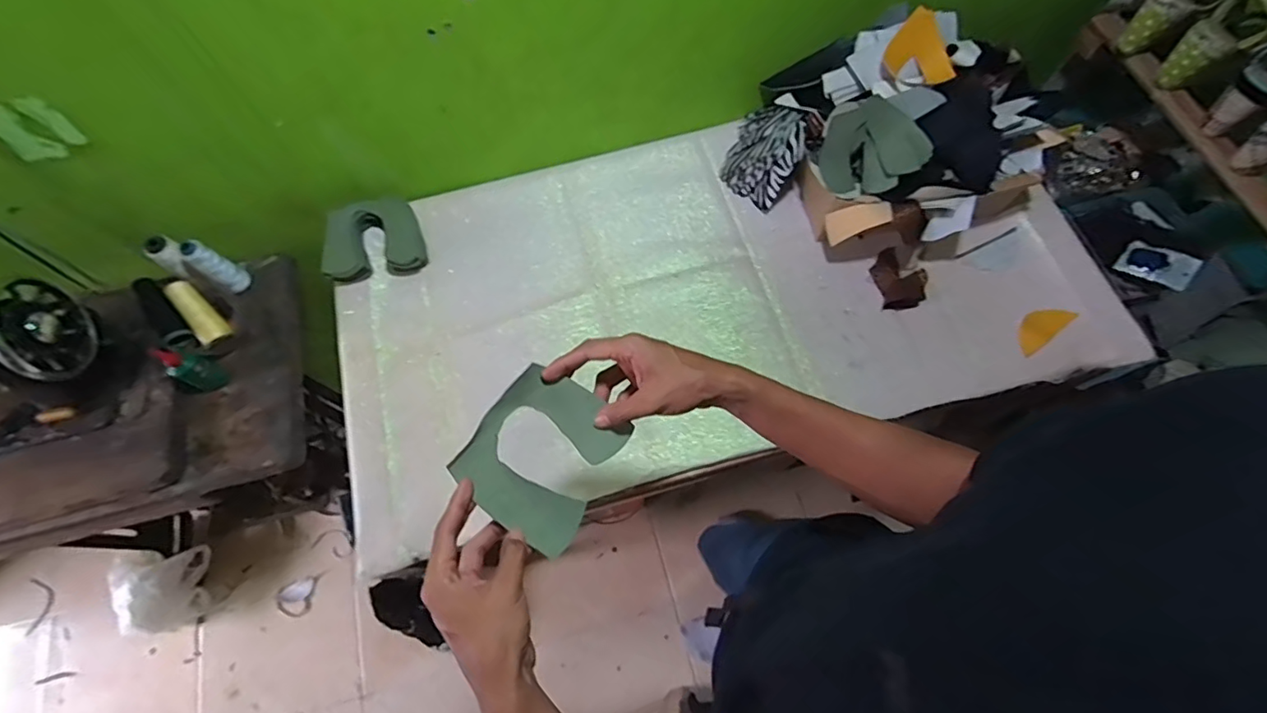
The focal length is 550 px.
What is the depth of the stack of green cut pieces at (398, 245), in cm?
92.2
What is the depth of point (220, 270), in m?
0.87
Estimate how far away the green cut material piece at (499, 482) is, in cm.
48.3
